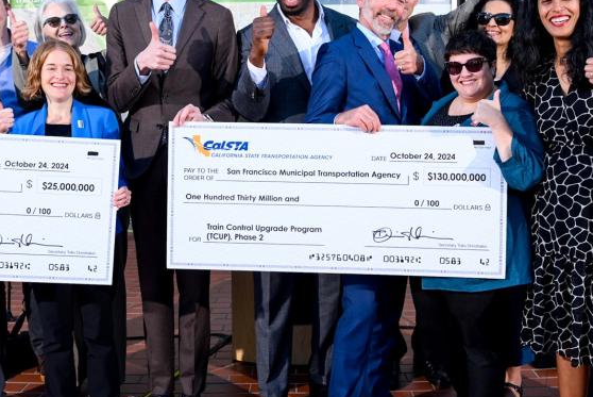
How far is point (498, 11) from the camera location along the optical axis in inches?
142

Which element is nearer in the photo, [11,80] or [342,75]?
[342,75]

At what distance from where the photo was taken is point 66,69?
132 inches

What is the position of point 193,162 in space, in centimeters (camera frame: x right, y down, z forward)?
(-44, -15, 332)

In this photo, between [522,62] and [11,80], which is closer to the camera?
[522,62]

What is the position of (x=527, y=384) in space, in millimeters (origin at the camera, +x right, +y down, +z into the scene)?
(1262, 1012, 4370)

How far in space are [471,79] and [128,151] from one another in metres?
1.55

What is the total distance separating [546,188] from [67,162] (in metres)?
1.97

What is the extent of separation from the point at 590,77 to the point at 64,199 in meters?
2.17

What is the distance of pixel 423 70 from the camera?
138 inches

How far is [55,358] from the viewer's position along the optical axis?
3.54m

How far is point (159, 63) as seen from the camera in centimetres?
326

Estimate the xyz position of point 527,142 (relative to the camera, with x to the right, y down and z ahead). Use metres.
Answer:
(0.87, -0.21, 2.96)

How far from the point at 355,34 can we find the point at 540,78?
0.82 metres

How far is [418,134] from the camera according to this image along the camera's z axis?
3.21 meters

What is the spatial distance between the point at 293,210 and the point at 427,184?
57cm

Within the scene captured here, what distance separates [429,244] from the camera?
3.25 meters

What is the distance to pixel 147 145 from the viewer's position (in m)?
3.50

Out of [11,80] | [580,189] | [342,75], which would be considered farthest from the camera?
[11,80]

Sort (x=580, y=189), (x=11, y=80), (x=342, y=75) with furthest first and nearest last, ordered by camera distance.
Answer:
(x=11, y=80) > (x=342, y=75) > (x=580, y=189)

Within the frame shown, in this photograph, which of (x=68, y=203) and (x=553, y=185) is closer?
(x=553, y=185)

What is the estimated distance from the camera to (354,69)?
3338mm

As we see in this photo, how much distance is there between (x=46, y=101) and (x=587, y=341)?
2.47 metres
